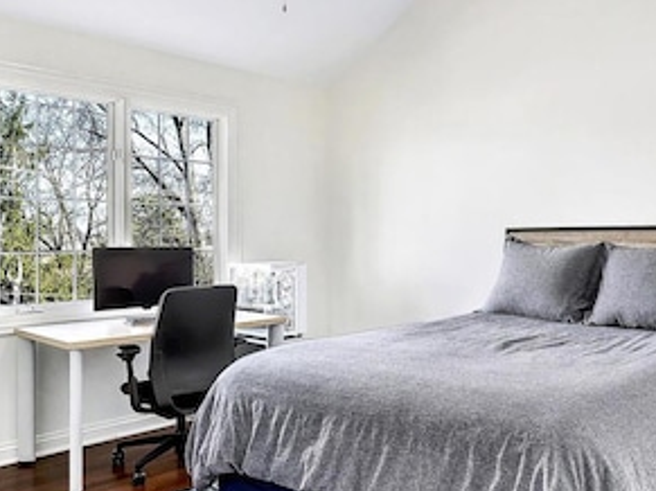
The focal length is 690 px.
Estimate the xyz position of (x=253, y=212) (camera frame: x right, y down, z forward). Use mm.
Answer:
(-494, -227, 4966)

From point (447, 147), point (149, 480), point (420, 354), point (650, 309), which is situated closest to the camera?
point (420, 354)

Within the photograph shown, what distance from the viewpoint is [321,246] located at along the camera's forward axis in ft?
17.8

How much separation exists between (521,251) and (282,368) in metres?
1.82

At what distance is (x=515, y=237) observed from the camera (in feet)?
13.6

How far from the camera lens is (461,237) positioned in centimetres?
451

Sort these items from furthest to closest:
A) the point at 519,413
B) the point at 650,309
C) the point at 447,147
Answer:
the point at 447,147
the point at 650,309
the point at 519,413

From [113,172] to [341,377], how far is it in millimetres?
2606

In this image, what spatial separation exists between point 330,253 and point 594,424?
3815mm

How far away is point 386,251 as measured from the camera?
4.99 metres

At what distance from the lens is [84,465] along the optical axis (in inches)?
154

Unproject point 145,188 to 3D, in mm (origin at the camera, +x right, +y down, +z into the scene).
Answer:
(-1111, -357, 4515)

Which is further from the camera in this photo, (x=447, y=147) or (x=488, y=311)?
(x=447, y=147)

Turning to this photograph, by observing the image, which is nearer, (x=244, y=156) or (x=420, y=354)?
(x=420, y=354)

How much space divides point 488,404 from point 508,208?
257 cm

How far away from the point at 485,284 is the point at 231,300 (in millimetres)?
1665

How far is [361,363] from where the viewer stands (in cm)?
237

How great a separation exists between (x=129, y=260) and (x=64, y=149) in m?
0.77

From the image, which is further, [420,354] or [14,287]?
[14,287]

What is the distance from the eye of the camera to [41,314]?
4.10 m

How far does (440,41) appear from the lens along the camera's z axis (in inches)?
182

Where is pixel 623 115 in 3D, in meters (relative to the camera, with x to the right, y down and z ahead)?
(1.65, -0.72, 3.68)

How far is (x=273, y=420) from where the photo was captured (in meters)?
2.34
